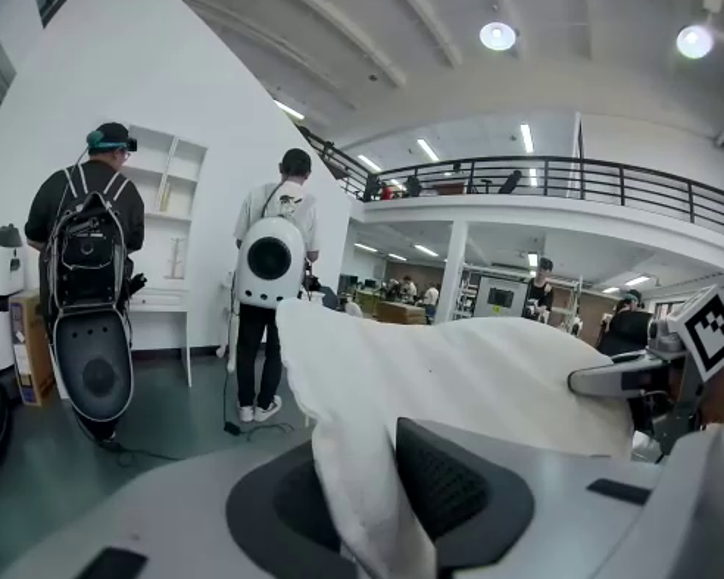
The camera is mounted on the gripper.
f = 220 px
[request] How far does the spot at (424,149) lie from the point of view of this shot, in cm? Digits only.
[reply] 580.6
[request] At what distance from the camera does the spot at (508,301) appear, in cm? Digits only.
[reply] 158.7
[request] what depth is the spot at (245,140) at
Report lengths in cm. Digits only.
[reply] 186.7
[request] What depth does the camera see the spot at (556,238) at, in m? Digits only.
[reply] 2.924
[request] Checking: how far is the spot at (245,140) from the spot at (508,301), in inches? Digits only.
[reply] 110.9
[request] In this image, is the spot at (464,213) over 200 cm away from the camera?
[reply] Yes
